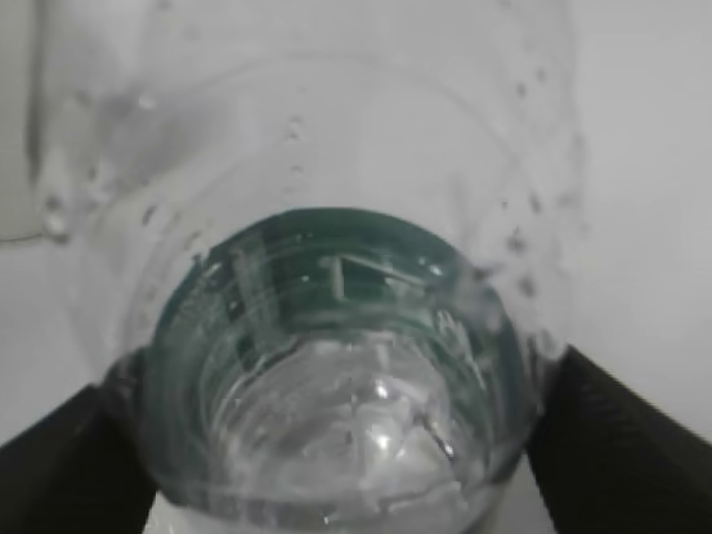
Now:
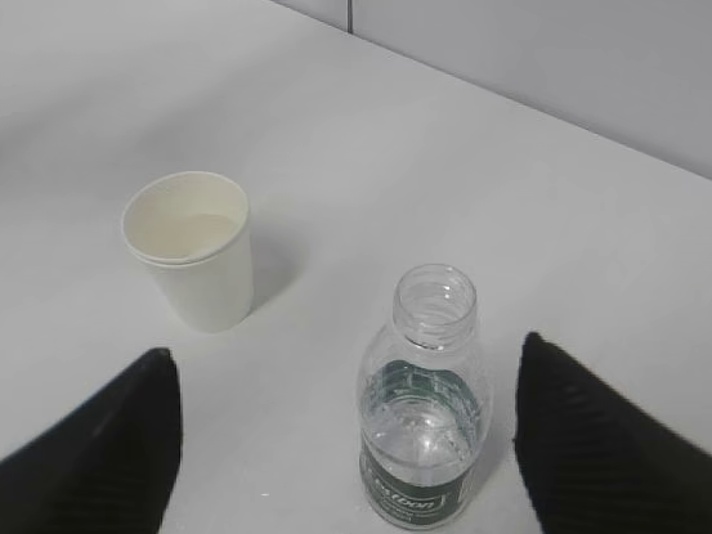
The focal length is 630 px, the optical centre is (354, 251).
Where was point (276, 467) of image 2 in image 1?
hidden
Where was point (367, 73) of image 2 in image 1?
out of view
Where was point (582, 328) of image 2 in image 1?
[701, 235]
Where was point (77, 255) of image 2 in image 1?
out of view
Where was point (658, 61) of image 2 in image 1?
out of view
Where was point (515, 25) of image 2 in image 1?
out of view
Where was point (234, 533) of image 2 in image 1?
out of view
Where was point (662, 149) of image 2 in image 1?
out of view
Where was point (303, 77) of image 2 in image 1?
out of view
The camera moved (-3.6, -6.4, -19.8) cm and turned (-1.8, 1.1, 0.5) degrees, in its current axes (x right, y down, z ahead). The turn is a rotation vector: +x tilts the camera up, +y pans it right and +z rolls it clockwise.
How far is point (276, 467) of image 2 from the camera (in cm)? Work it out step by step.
Same point in image 1: hidden, so can't triangulate
Estimated depth ≈ 36.5 cm
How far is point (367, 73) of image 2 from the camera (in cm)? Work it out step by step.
Same point in image 1: out of view, so can't triangulate
Estimated depth ≈ 62.1 cm
